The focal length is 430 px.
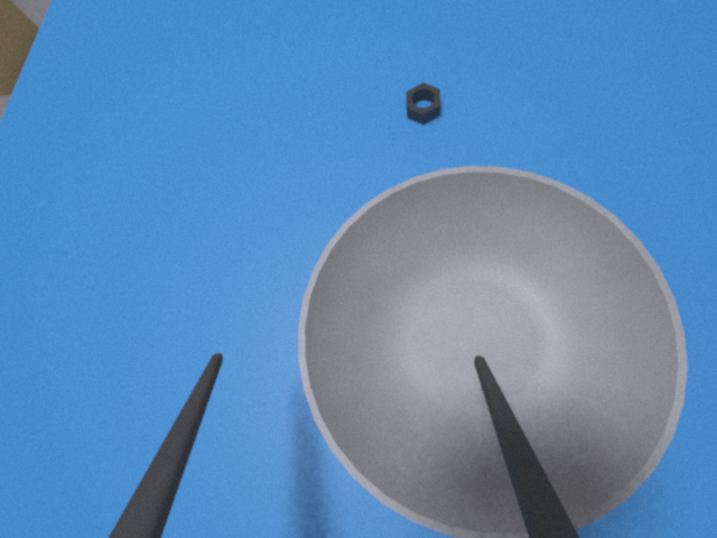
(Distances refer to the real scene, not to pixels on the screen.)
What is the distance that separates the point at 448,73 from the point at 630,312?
0.17m

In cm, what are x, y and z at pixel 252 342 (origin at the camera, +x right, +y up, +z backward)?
(-5.6, -3.9, -23.0)

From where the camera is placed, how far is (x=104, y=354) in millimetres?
242

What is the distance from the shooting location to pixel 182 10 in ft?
1.04

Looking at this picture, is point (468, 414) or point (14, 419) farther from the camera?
point (14, 419)

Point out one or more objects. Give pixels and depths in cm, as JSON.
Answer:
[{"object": "nut", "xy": [424, 95], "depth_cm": 25.5}, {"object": "bowl", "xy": [509, 305], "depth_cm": 21.0}]

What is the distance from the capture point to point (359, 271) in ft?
0.69

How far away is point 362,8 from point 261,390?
252 millimetres

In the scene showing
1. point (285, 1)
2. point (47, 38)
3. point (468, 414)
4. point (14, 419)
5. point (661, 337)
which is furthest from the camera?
point (47, 38)

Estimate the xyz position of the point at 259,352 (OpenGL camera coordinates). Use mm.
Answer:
(-52, -44, -228)

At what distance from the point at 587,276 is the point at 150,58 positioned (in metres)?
0.32

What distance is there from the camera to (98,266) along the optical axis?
26.0cm

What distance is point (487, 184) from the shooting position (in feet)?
0.66

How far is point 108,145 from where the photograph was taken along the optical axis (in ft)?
0.95

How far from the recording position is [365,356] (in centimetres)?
20.7

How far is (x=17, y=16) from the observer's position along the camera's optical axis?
1.57 meters

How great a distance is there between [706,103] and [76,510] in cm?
38.9

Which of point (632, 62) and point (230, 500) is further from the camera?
point (632, 62)
